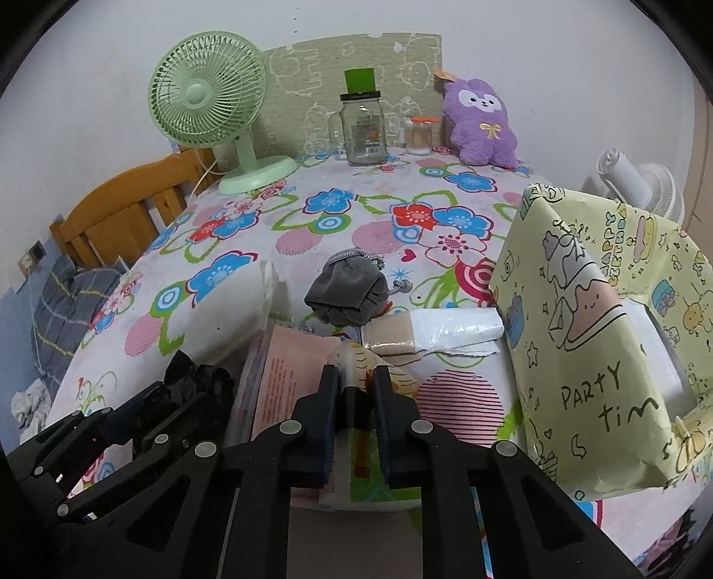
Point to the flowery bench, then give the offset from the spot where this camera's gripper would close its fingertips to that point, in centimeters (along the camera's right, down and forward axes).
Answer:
(356, 222), offset (0.2, -13.1, 17.5)

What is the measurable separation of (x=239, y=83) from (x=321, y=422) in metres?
0.45

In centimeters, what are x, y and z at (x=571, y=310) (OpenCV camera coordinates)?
(8.7, 0.2, 8.5)

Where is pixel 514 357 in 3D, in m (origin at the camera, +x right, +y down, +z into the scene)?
(0.097, 0.032, 0.145)

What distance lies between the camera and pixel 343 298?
17.5 centimetres

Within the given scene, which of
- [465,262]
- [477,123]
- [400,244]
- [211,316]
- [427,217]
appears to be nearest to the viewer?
[211,316]

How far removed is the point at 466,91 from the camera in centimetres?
38.3

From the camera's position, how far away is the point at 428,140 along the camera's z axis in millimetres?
466

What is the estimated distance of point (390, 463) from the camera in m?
0.07

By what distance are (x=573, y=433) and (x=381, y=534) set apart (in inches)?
3.96

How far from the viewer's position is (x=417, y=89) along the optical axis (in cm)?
44.4

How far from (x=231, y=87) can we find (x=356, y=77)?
20.5 centimetres

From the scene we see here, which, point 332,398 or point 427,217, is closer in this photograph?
point 332,398

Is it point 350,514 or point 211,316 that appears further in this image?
point 211,316

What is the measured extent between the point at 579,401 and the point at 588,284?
4.4 centimetres

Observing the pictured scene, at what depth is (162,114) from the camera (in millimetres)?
291

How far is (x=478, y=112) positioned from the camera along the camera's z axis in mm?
378

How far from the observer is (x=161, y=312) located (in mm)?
240
